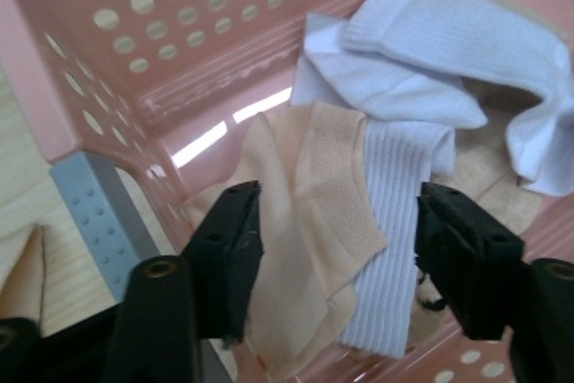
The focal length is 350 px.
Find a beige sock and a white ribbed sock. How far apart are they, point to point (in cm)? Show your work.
Beige sock: pixel (324, 238), depth: about 14.8 cm
White ribbed sock: pixel (461, 37), depth: about 16.1 cm
Gap across the image: about 11.3 cm
Depth gap = 16.1 - 14.8 = 1.3 cm
Straight-line distance = sqrt(gap across the image^2 + depth gap^2) = sqrt(11.3^2 + 1.3^2) = 11.4 cm
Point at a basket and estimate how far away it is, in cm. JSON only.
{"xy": [145, 77], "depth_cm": 16.9}
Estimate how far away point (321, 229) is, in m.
0.148
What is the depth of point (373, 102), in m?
0.151
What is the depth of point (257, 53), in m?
0.190
